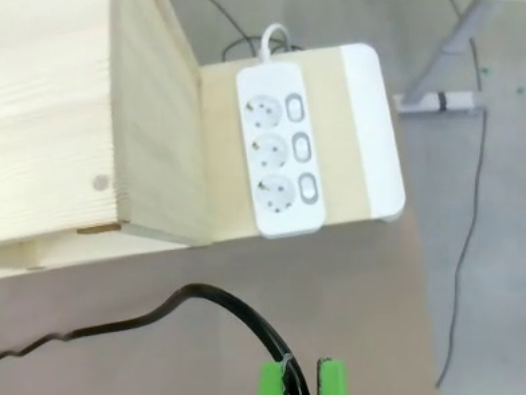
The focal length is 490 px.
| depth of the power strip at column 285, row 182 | 47 cm. |
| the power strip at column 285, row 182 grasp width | 7 cm. |
